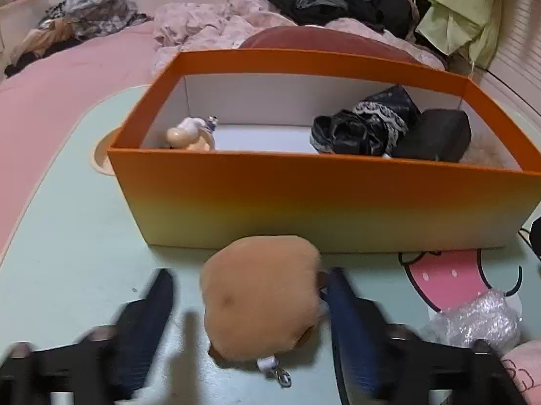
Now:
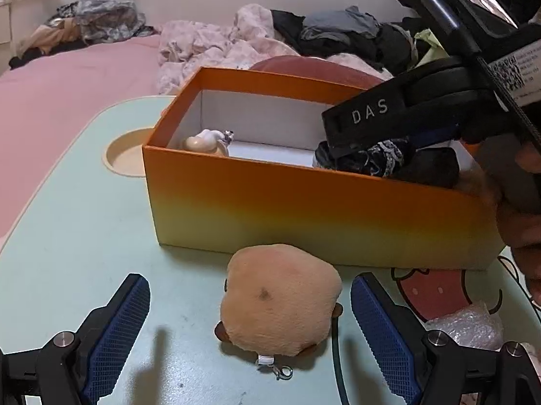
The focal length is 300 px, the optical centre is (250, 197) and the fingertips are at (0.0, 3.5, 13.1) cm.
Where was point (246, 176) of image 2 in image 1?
[224, 169]
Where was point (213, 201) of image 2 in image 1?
[189, 198]
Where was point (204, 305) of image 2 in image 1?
[193, 308]
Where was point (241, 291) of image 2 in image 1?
[220, 296]
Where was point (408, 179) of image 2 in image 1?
[409, 155]
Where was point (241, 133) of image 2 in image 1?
[232, 116]
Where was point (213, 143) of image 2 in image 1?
[195, 132]
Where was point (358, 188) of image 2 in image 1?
[351, 171]
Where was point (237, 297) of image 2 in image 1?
[217, 302]
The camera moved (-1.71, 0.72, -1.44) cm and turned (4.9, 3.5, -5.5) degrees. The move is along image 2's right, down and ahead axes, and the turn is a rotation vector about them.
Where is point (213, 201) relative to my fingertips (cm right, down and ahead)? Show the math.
In image 1: (189, 198)
Lens distortion: small
Without the rotation = (189, 198) rotated by (-4.9, -3.5, 5.5) degrees = (168, 217)
Shift in x = 168 - 213 = -45 px
Pixels from centre = 168 - 250 = -82 px
Depth = (focal length * move right - pixels from centre * move ahead) / shift = (300 * (-1.71) - (-82) * (-1.44)) / (-45) = (-513 - 118.08) / (-45) = -631.08 / (-45) = 14.0 cm
Right of the camera = (x - centre x) * depth / focal length = (213 - 250) * 14.0 / 300 = -1.7 cm
Down from the camera = (y - centre y) * depth / focal length = (201 - 197) * 14.0 / 300 = 0.2 cm
From the fingertips = (right, down, depth) - fingertips = (-1.7, 0.2, 14.0) - (0.0, 3.5, 13.1) = (-1.7, -3.3, 0.9) cm
Would closing now pinch that exact spot? no
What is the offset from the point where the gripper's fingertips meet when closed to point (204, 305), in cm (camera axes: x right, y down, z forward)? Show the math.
In image 1: (193, 308)
Lens distortion: small
Without the rotation = (193, 308) rotated by (-4.9, -3.5, 5.5) degrees = (159, 333)
Shift in x = 159 - 204 = -45 px
Pixels from centre = 159 - 250 = -91 px
Depth = (focal length * move right - pixels from centre * move ahead) / shift = (300 * (-1.71) - (-91) * (-1.44)) / (-45) = (-513 - 131.04) / (-45) = -644.04 / (-45) = 14.3 cm
Right of the camera ~ -2.3 cm
Down from the camera ~ 5.5 cm
From the fingertips = (right, down, depth) - fingertips = (-2.3, 5.5, 14.3) - (0.0, 3.5, 13.1) = (-2.3, 2.0, 1.2) cm
Would closing now pinch that exact spot? no
